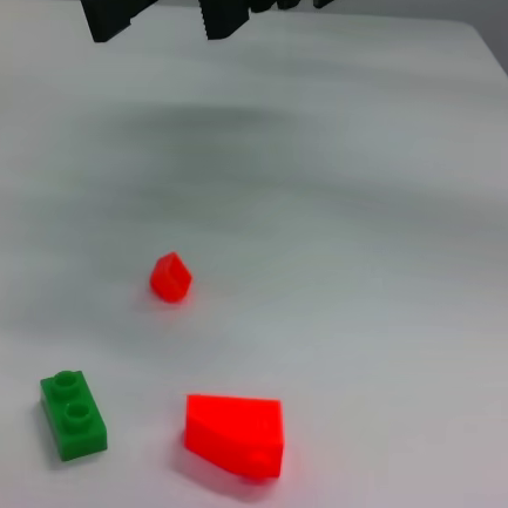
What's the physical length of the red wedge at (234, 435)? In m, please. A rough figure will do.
0.03 metres
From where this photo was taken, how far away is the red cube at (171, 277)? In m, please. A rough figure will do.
0.31 metres
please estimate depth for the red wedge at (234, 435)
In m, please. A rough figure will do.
0.23 metres
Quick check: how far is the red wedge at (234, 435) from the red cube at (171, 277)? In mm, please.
95 millimetres
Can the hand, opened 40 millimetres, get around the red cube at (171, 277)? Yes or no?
Yes
